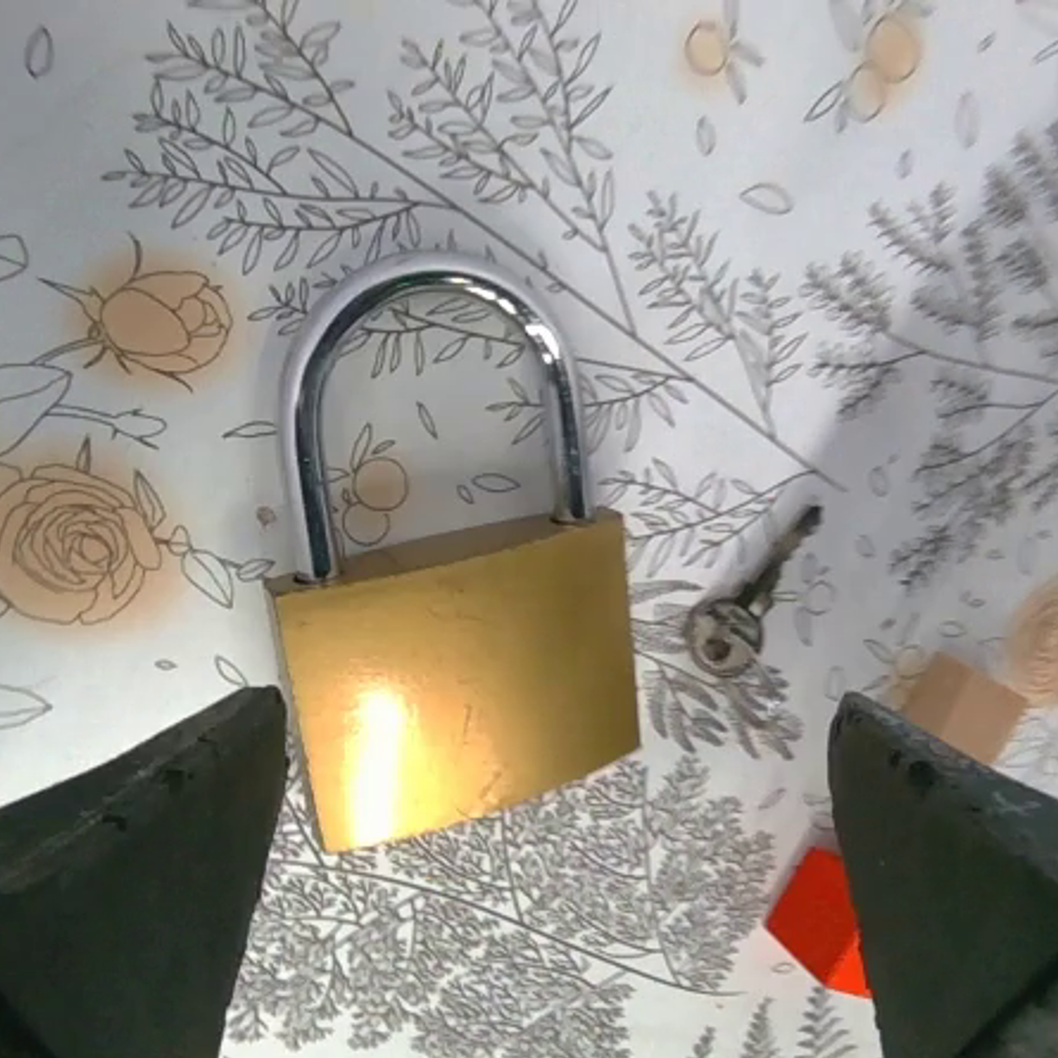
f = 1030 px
Q1. How far does the key lie from the point of view of this shot?
A1. Somewhere near 22.3 centimeters.

Q2. How wide should I open the fingers to get around the brass padlock?
A2. About 5.5 centimeters.

Q3. What would a ruler say the brass padlock is, lengthwise?
A3. Roughly 10.0 centimeters.

Q4. So how far away from us is the brass padlock in this picture?
A4. I'd estimate 18.0 centimeters.

